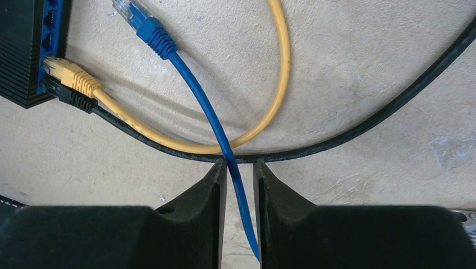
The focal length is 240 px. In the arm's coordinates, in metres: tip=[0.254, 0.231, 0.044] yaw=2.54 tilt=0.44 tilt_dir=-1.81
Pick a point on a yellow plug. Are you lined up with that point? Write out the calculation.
Yellow plug: pixel (62, 69)
Where the gripper would land: (247, 154)
Offset right in the image ≈ -0.117 m
Offset up in the image ≈ 0.061 m
Image right, in the arm's axes = (cos(yaw), sin(yaw)) = (cos(2.54), sin(2.54)) = (-0.824, 0.566)
Image up, in the arm's axes = (-sin(yaw), cos(yaw)) = (-0.566, -0.824)
Move = offset right × image right + offset up × image up = -0.117 × (-0.824, 0.566) + 0.061 × (-0.566, -0.824) = (0.062, -0.116) m
Target = tip + move = (0.254, 0.231) + (0.062, -0.116) = (0.316, 0.115) m
Distance to move = √(0.062² + (-0.116)²) = 0.132 m
Lined up (within 0.02 m)? 0.132 ≥ 0.02, so no
